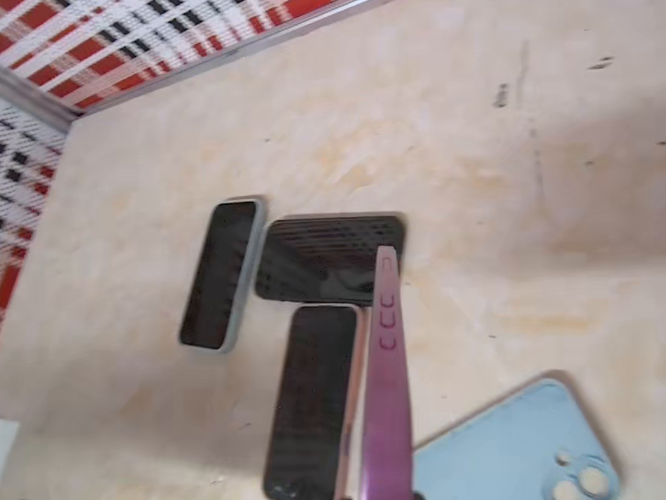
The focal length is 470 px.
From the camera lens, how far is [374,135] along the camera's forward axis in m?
0.45

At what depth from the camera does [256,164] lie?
0.54 m

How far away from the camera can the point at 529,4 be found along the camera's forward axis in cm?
40.2

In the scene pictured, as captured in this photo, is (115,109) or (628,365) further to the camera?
(115,109)

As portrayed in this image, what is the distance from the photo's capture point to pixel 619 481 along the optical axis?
253mm

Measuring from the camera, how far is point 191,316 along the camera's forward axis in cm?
49.1

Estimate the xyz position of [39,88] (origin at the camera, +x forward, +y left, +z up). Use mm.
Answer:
(849, 491, 255)

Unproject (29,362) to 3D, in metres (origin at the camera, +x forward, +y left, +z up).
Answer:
(0.657, 0.398, -0.140)

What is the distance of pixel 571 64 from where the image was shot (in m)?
0.36

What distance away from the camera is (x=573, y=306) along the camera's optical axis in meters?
0.30

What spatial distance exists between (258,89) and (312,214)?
0.21 m

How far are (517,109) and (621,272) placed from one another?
151 millimetres

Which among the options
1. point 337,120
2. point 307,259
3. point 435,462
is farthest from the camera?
point 337,120

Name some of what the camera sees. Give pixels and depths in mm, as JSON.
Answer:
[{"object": "purple-edged phone", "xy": [386, 374], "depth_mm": 85}]

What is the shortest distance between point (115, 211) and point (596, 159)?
594 millimetres

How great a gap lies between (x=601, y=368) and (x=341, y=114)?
0.33 m

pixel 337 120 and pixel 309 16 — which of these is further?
pixel 309 16

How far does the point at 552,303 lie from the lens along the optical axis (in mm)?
307
